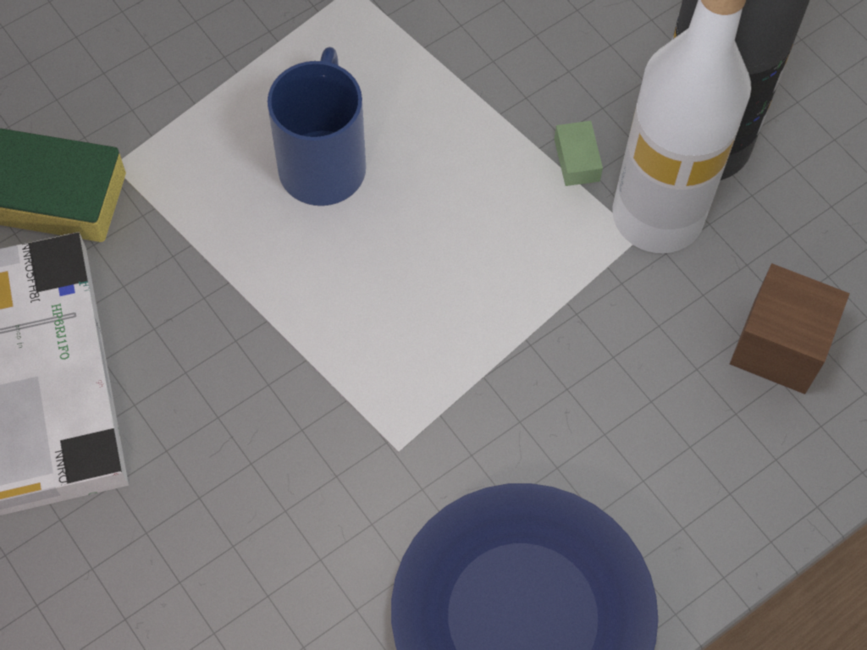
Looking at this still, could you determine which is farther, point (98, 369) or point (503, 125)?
point (503, 125)

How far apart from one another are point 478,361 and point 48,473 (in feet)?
1.100

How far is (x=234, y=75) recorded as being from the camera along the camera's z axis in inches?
50.63

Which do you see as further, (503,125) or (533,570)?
(503,125)

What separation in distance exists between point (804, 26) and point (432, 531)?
56.9 cm

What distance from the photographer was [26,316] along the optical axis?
1.157 metres

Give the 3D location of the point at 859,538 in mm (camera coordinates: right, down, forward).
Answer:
(500, 251, 1765)

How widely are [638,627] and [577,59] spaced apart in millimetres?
501

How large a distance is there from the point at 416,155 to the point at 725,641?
762 mm

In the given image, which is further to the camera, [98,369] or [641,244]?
[641,244]

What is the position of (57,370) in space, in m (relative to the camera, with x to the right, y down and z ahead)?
(-0.284, 0.034, 1.138)

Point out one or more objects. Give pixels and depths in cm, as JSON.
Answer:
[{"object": "block", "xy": [578, 153], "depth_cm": 123.2}]

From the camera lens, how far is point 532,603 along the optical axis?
3.582ft

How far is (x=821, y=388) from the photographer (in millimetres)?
1171

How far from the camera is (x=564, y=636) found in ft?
3.549

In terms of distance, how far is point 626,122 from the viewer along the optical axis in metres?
1.273

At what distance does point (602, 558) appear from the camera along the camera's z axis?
1.099 meters

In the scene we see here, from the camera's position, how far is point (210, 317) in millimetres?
1191
